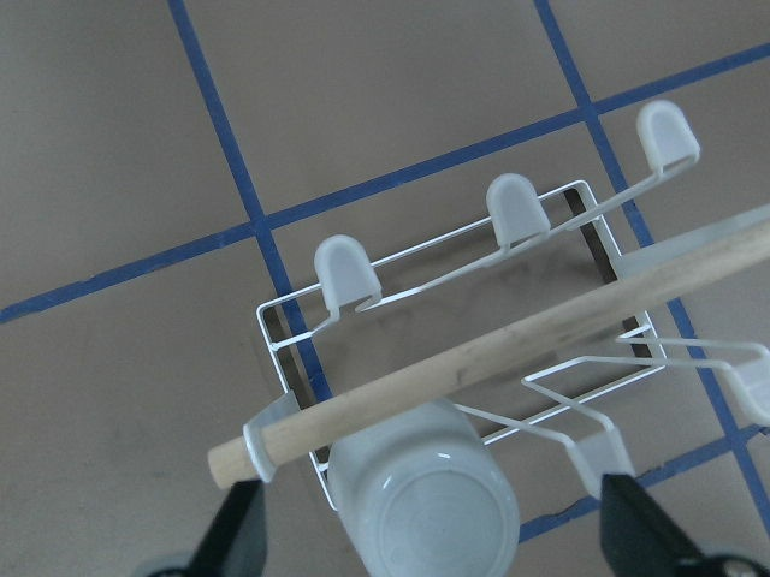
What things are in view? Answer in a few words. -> White wire rack, wooden rod, rounded white object, tiled surface, dark gripper fingers.
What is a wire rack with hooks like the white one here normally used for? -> It is normally used for hanging or holding household items.
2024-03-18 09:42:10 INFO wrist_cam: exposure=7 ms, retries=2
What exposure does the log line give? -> The log line gives an exposure of 7 ms.
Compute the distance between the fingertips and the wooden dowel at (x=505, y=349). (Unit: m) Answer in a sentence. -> The distance separating the wooden dowel at (x=505, y=349) from the fingertips is 0.05 metres.
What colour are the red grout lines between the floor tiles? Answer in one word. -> Blue
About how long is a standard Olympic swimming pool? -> A standard Olympic swimming pool is 50 metres long.
